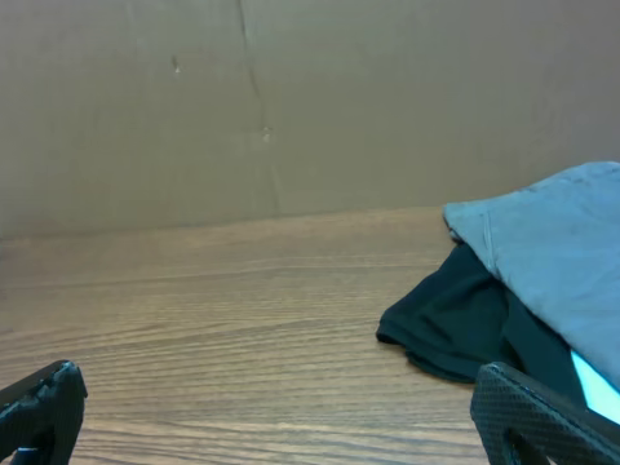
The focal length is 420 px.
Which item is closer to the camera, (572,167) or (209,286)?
(209,286)

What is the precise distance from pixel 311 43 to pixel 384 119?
0.446ft

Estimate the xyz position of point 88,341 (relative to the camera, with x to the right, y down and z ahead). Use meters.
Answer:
(-0.230, 0.114, 0.418)

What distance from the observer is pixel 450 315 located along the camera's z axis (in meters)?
0.366

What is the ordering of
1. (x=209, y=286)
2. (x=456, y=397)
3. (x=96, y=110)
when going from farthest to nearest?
(x=96, y=110) → (x=209, y=286) → (x=456, y=397)

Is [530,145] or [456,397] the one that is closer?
[456,397]

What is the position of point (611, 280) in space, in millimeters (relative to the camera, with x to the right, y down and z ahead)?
(242, 39, 355)

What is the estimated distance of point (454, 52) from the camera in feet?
1.722

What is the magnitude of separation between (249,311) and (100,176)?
0.370m

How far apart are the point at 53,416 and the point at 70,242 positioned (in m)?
0.675

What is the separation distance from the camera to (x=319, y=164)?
603mm

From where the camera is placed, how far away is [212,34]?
0.525 metres

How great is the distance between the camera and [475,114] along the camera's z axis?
558 millimetres

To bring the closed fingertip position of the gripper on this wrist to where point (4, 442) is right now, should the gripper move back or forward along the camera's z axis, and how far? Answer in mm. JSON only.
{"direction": "back", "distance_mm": 29}

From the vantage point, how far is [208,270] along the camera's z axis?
52.3cm

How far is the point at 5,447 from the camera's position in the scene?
66mm

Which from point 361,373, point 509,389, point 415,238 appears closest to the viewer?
point 509,389

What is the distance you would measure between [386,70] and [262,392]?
1.354ft

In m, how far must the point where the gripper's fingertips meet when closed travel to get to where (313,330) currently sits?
0.309

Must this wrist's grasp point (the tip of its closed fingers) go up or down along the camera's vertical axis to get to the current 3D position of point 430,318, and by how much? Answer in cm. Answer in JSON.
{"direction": "down", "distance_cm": 3.9}

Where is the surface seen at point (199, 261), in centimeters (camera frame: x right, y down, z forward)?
(-14.7, 3.9, 54.8)

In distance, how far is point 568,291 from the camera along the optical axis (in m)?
0.355

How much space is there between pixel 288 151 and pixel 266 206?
0.305ft

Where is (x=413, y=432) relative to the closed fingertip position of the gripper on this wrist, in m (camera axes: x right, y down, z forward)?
(0.078, 0.101, 0.196)

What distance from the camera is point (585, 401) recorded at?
0.923ft

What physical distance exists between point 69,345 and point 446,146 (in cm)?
51.8
